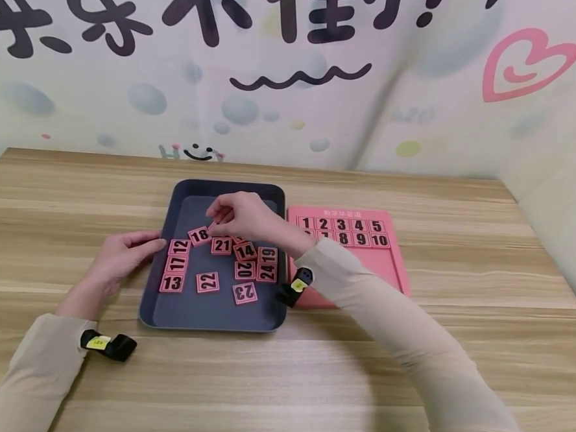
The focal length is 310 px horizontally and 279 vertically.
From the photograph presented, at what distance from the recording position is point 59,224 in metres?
0.478

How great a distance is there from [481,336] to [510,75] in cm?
42.9

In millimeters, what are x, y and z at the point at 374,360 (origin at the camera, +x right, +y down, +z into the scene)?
(115, 213, 425)

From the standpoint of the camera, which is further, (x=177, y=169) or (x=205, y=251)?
(x=177, y=169)

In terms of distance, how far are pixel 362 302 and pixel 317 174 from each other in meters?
0.346

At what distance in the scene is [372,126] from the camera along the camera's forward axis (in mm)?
555

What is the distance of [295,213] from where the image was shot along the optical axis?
0.545 meters

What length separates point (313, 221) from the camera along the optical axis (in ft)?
1.766

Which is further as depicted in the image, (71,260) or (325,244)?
(71,260)

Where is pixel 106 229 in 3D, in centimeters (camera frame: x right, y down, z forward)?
(-29.3, 2.4, 48.7)

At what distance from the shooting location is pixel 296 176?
0.615 meters

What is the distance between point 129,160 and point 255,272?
1.197ft

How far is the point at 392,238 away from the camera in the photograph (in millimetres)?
538

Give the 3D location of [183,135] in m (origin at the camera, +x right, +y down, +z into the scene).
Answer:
(-0.190, -0.163, 0.553)

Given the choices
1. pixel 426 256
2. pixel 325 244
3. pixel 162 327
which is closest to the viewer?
pixel 325 244

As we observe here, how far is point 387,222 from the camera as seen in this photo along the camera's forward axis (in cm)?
56.0

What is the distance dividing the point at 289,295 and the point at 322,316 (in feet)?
0.341

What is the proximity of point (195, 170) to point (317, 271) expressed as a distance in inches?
14.43

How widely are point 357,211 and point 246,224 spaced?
0.259 metres

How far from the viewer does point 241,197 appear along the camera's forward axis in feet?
1.281

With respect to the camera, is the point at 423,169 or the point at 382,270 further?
the point at 423,169

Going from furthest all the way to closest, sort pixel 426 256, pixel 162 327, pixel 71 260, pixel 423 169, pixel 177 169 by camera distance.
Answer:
pixel 423 169
pixel 177 169
pixel 426 256
pixel 71 260
pixel 162 327

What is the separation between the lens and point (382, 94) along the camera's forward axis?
494mm
